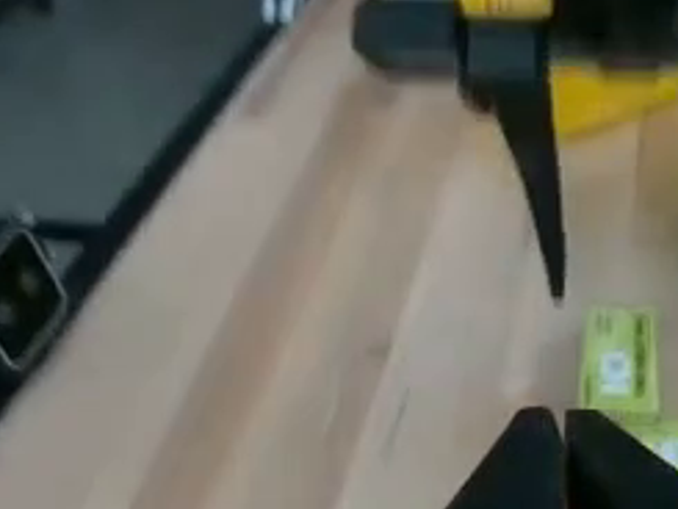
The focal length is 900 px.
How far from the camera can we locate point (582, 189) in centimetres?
42.4

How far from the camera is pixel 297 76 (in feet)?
1.833

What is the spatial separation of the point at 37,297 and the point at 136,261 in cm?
6.0

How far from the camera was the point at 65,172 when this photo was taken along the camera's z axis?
7.348 feet

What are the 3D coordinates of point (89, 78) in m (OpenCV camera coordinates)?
(-0.651, -0.468, 2.608)

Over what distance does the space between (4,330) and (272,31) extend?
12.31 inches

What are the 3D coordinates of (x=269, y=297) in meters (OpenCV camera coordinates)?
(-0.028, 0.019, 0.400)

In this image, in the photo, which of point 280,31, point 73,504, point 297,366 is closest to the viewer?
point 73,504

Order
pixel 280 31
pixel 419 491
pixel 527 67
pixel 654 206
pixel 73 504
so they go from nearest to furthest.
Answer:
1. pixel 527 67
2. pixel 419 491
3. pixel 73 504
4. pixel 654 206
5. pixel 280 31

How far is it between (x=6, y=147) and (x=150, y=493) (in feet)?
7.222

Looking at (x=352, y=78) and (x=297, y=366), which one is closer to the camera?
(x=297, y=366)

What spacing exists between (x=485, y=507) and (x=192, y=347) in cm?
31.5

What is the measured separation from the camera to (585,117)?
0.455 meters

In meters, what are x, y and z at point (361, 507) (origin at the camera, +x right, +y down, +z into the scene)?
(0.008, 0.086, 0.306)

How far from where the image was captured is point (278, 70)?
0.566 metres

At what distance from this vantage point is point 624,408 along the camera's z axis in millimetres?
309

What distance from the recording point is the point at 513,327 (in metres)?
0.359

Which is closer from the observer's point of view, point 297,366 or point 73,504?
point 73,504

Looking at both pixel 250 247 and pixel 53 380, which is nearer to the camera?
pixel 53 380

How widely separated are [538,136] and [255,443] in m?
0.150

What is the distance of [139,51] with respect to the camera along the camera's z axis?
2.710 metres

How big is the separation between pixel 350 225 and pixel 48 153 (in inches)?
79.67

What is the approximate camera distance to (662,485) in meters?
0.079
